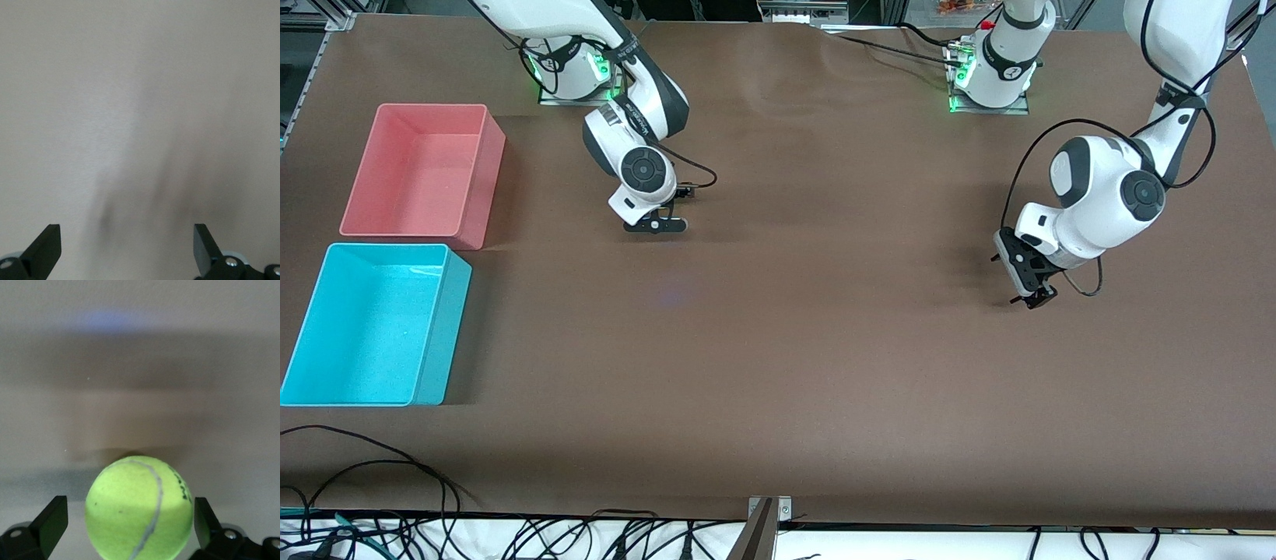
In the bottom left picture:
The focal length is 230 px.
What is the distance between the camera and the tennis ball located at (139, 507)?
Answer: 4.8 inches
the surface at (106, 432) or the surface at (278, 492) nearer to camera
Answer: the surface at (106, 432)
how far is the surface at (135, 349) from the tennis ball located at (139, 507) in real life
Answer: 3.4 inches
